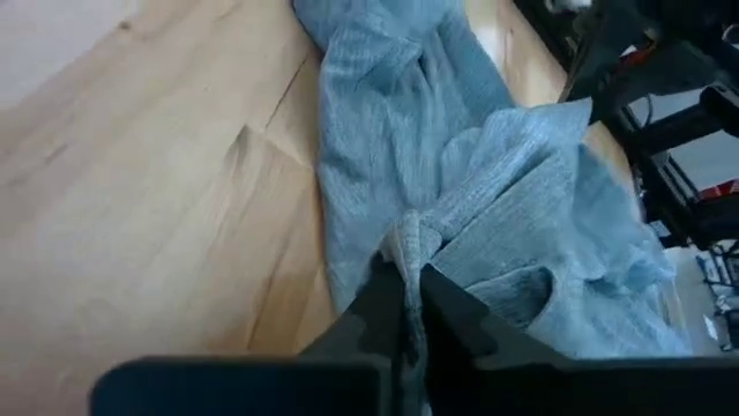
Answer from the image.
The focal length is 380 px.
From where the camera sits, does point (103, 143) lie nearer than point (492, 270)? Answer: Yes.
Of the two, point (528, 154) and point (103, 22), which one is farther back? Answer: point (528, 154)
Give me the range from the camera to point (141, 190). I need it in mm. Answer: 105
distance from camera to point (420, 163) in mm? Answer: 172
